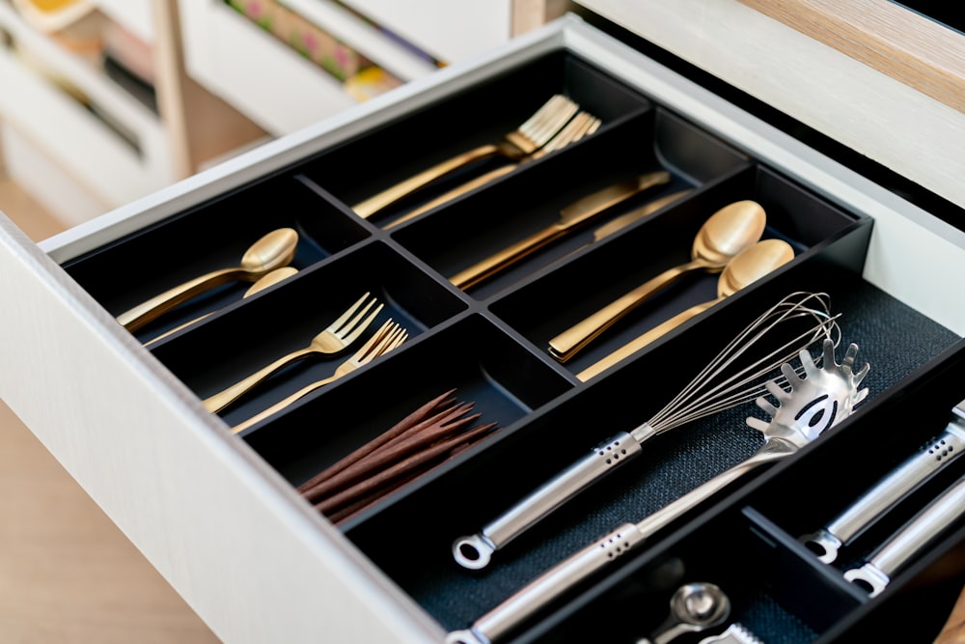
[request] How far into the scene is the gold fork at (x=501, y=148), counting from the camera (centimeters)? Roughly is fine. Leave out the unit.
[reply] 123
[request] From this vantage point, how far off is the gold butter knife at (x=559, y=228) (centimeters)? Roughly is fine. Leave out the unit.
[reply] 117
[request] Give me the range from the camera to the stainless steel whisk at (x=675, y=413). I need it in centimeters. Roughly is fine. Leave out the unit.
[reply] 105
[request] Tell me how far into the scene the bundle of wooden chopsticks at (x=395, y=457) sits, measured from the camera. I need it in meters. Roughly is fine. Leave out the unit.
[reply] 1.00
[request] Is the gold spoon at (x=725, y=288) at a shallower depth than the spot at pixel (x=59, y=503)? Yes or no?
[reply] yes
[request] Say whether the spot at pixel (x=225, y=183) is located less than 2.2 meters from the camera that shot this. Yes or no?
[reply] yes
